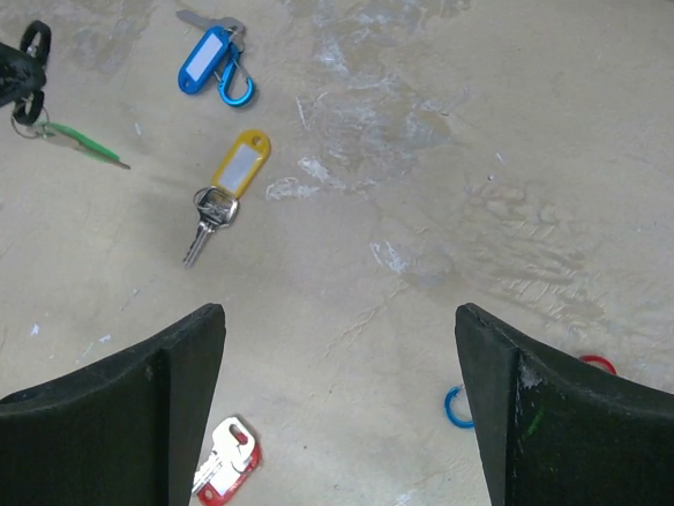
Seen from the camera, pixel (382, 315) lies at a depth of 25.7 centimetres.
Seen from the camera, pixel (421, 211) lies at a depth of 26.1 centimetres.
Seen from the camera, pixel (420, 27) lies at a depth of 27.8 centimetres.
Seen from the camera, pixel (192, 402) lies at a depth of 11.7 centimetres.
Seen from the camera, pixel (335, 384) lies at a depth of 25.7 centimetres.
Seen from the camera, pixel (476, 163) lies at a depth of 25.9 centimetres.
